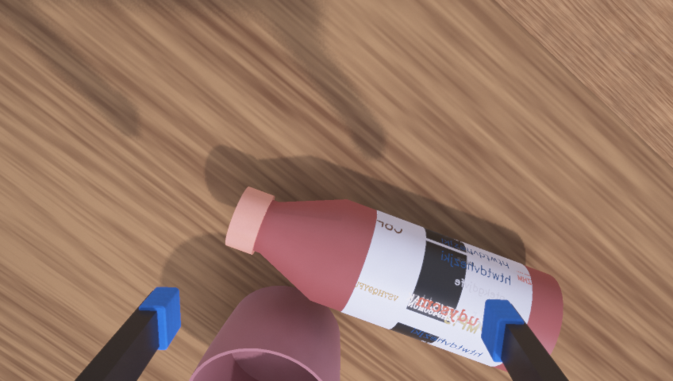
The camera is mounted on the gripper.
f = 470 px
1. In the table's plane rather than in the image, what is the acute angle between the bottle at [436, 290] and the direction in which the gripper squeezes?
18°
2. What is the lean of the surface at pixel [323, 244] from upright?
53°
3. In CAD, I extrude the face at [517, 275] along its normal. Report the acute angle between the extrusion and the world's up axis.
72°
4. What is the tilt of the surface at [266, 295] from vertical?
5°
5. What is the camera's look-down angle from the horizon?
70°
